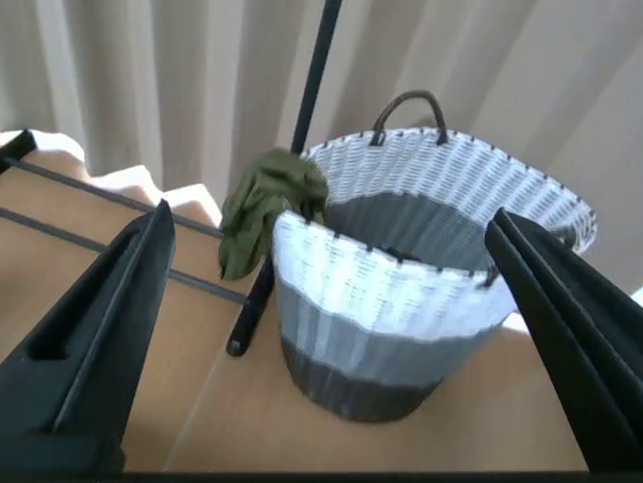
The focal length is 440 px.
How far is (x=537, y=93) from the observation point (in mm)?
795

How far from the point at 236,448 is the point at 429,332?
0.399 m

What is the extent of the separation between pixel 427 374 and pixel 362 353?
125 millimetres

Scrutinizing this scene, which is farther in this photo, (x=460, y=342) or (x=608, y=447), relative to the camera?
(x=460, y=342)

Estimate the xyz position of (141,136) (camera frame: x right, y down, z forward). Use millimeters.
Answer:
(-432, -253, 1027)

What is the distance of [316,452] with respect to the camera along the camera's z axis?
767mm

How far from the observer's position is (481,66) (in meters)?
0.775

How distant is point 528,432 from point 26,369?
97.6cm

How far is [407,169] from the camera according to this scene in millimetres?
808

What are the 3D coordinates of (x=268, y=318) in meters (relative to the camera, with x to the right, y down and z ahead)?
(-0.111, 0.162, 0.916)

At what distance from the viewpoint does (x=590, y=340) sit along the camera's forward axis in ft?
0.439

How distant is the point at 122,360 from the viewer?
0.456ft

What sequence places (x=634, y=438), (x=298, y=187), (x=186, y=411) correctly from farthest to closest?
(x=186, y=411) > (x=298, y=187) > (x=634, y=438)

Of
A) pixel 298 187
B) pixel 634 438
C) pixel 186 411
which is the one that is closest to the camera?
pixel 634 438

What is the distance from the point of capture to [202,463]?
2.334ft

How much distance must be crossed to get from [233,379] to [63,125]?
0.727 m

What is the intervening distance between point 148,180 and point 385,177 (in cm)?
61.5

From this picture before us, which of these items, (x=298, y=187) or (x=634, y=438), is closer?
(x=634, y=438)

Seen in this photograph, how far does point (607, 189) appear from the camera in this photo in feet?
2.831

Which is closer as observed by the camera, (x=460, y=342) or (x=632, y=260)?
(x=460, y=342)

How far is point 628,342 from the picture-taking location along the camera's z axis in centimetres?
12.9

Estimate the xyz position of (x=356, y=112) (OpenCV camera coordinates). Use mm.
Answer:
(72, -262, 888)

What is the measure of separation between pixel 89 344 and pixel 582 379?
148 mm
